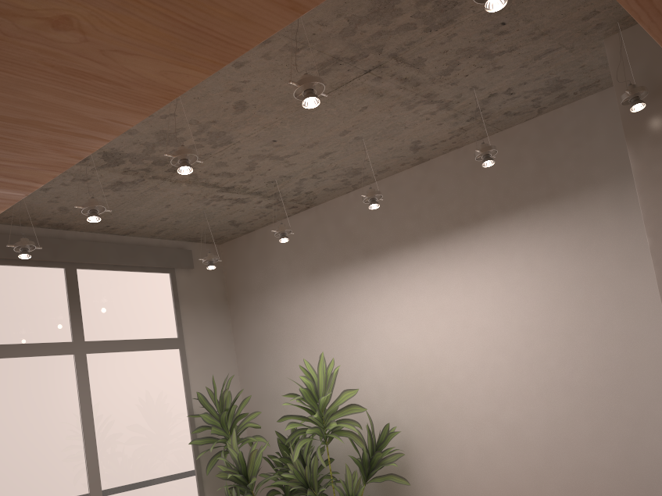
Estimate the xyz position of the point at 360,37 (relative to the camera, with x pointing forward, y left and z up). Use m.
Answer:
(3.37, -0.14, 0.99)

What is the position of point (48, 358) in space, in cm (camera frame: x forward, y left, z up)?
(509, 213, -82)

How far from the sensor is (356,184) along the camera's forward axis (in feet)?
18.3

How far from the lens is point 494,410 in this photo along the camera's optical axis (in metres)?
4.80

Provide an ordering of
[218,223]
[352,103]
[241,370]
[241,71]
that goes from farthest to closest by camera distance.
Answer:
[241,370]
[218,223]
[352,103]
[241,71]

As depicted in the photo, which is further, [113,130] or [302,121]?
[302,121]

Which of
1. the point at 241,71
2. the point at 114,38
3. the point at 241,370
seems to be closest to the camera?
the point at 114,38

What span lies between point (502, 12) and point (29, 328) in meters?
3.86

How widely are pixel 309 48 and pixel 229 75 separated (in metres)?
0.43

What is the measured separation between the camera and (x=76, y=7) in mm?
1477

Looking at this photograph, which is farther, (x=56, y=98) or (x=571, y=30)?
(x=571, y=30)

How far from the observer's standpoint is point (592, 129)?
4.53 meters

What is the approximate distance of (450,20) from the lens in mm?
3364

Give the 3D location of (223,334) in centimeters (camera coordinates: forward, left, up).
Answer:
(648, 102, -82)

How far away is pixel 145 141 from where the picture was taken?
4.12m

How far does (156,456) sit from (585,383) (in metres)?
3.40

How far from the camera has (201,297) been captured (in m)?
6.40

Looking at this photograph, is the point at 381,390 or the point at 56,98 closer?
the point at 56,98

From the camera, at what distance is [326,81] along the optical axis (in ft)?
12.3

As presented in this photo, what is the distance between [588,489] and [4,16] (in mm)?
4218

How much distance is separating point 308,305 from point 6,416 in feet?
8.30

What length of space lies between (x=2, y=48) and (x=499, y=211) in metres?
3.84

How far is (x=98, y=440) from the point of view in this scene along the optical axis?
5205 millimetres
